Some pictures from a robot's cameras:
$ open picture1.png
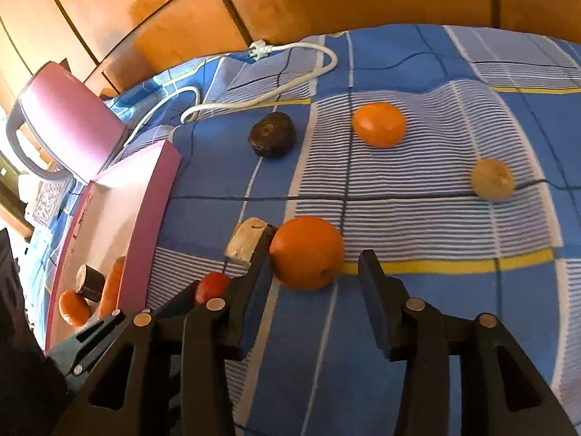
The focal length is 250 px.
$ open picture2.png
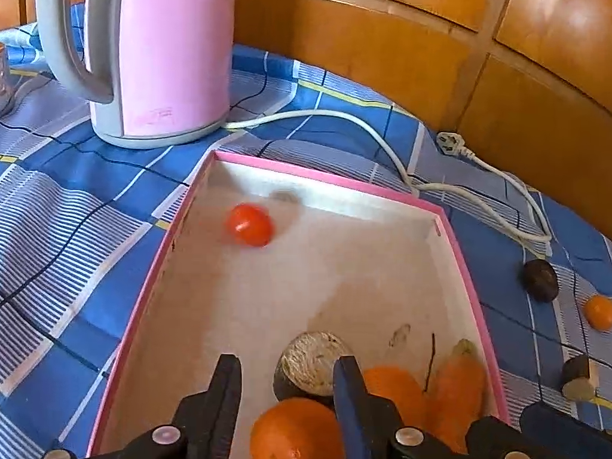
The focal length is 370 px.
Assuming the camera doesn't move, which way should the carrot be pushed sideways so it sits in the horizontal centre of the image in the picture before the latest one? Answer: right
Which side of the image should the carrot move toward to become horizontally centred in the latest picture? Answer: left
